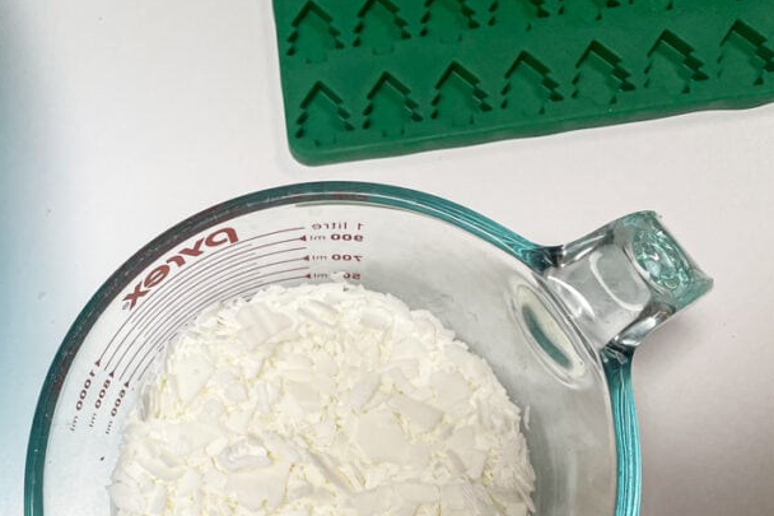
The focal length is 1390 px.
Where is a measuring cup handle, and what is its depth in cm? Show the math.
Pixel: (625, 280)
Edges: (553, 293), (698, 266)
Span in the image = sqrt((698 - 553)^2 + (293 - 266)^2) = 147 px
Physical span ≈ 3.7 cm
Distance = focal length * physical span / span in the image = 1390 * 3.7 / 147 = 35.0 cm
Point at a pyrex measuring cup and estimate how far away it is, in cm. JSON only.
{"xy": [488, 308], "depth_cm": 39.1}
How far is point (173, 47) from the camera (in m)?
0.449
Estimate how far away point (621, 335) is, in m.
0.354
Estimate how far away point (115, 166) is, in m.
0.447
